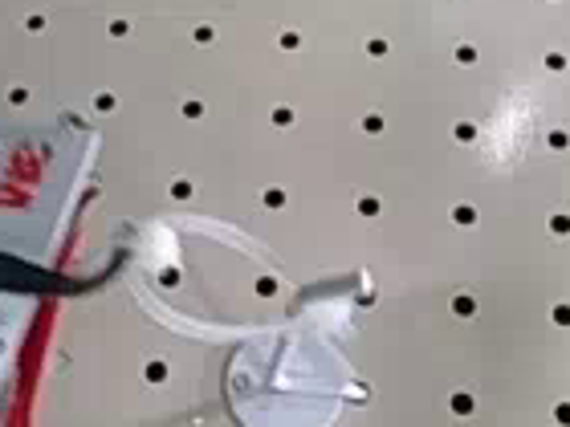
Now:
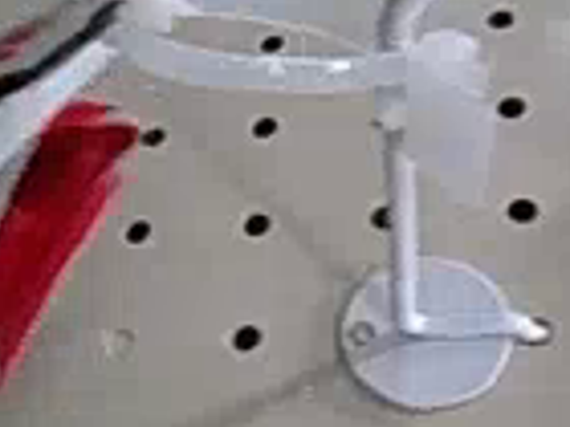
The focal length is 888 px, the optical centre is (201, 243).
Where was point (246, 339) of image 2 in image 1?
[155, 372]
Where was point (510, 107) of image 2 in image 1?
[369, 206]
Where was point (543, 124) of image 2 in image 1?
[389, 221]
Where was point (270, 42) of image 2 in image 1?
[191, 106]
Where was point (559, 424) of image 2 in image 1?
out of view
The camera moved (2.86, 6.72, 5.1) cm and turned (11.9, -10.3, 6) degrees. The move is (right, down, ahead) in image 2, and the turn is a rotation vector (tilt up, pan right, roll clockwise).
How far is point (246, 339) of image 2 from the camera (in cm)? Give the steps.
Same point in image 1: (155, 372)
Lens distortion: small
With the camera's turn undone = (155, 372) rotated by (-11.9, 10.3, -6) degrees = (342, 567)
Disparity in y = 567 − 339 = 228 px
Pixels from centre = 567 − 243 = 324 px
Depth = (focal length × move down − pixels from centre × move ahead) / disparity = (888 × 6.72 − 324 × 5.1) / 228 = (5967.36 − 1652.4) / 228 = 4314.96 / 228 = 18.9 cm
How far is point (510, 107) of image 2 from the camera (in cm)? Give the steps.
Same point in image 1: (369, 206)
Lens distortion: small
With the camera's turn undone = (369, 206) rotated by (-11.9, 10.3, -6) degrees = (550, 368)
Disparity in y = 368 − 107 = 261 px
Pixels from centre = 368 − 243 = 125 px
Depth = (focal length × move down − pixels from centre × move ahead) / disparity = (888 × 6.72 − 125 × 5.1) / 261 = (5967.36 − 637.5) / 261 = 5329.86 / 261 = 20.4 cm
